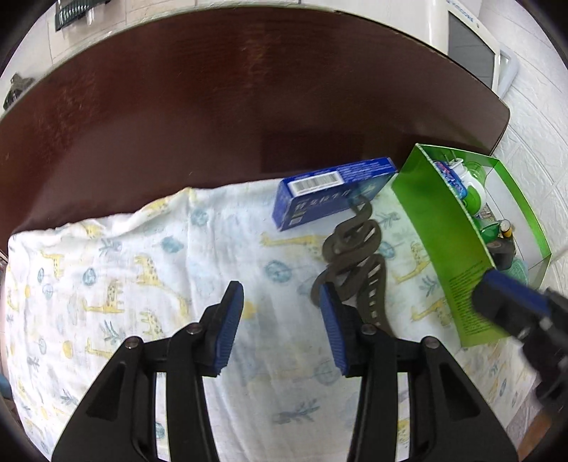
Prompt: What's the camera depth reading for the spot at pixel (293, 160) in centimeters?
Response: 18 centimeters.

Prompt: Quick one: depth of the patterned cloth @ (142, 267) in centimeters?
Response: 16 centimeters.

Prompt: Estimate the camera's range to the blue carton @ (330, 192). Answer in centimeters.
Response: 16 centimeters.

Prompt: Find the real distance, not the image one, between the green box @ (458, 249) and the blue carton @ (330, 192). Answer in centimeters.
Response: 13 centimeters.

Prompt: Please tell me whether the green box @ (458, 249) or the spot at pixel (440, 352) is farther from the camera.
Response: The green box @ (458, 249).

